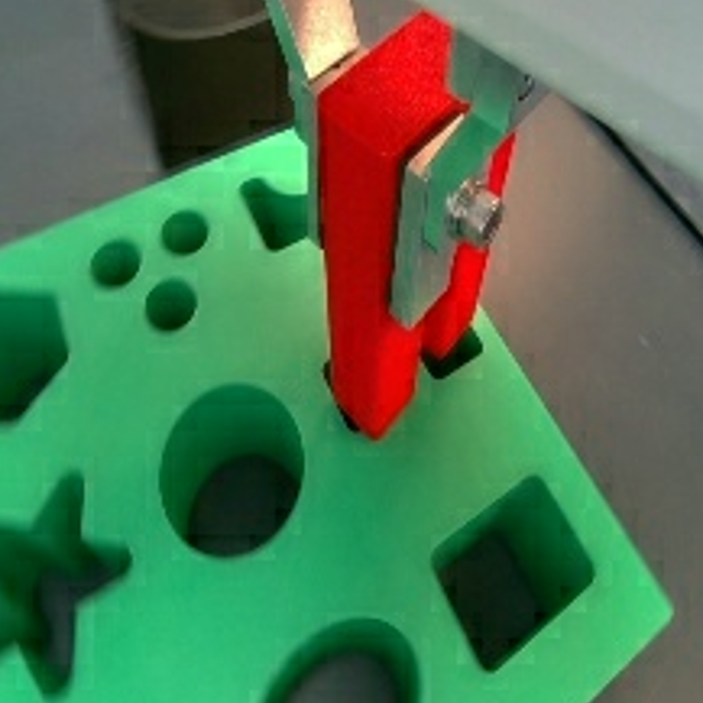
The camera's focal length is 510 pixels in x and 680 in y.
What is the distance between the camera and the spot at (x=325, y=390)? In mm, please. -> 203
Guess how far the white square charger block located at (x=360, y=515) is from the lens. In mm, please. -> no white square charger block in this image
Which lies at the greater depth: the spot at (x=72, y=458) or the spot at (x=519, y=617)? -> spot at (x=519, y=617)
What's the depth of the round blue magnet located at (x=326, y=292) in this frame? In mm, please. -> round blue magnet not visible
